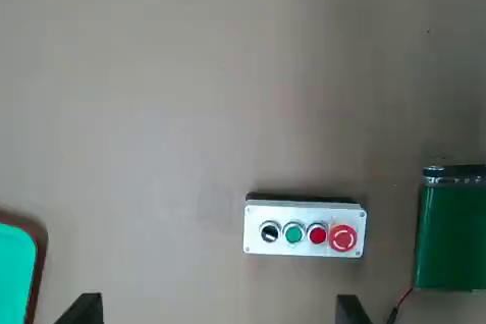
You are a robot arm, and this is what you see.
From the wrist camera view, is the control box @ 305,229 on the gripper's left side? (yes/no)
No.
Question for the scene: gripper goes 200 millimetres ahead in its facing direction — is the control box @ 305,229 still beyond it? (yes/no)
Yes.
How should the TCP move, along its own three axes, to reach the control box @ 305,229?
88 millimetres right, 79 millimetres down and 391 millimetres forward.
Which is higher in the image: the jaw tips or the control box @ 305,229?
The control box @ 305,229.
